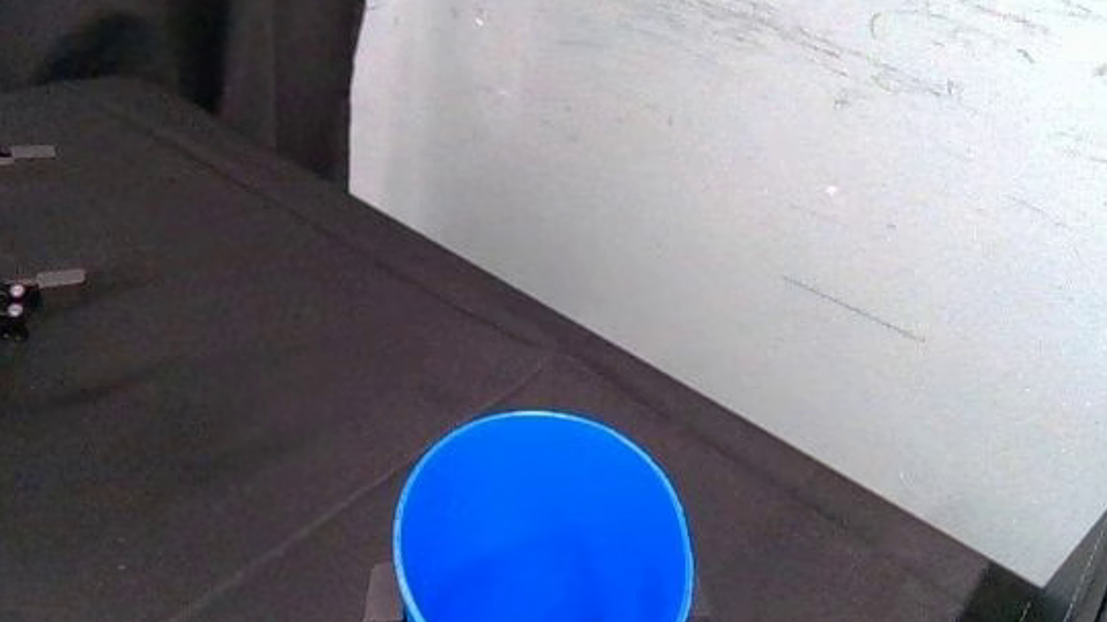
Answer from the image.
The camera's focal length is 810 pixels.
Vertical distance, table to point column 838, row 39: 5.8 in.
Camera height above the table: 11.9 in.
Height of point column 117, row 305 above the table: 0.0 in.
